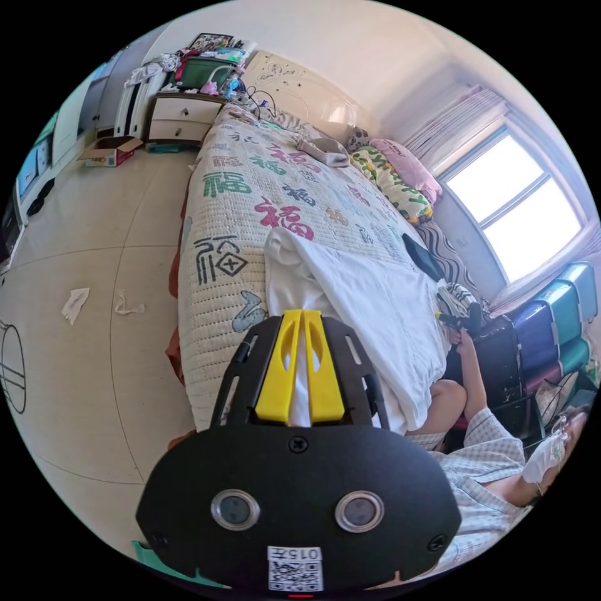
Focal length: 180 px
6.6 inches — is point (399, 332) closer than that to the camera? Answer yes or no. no
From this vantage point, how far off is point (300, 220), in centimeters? Depth: 33.0 centimeters.
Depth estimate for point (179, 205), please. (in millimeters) Estimated at 713 millimeters.
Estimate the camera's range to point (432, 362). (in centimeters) I'd estimate 34.9 centimeters.
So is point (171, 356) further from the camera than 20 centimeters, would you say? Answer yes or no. yes
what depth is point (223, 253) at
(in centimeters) Close to 20.9 centimeters.
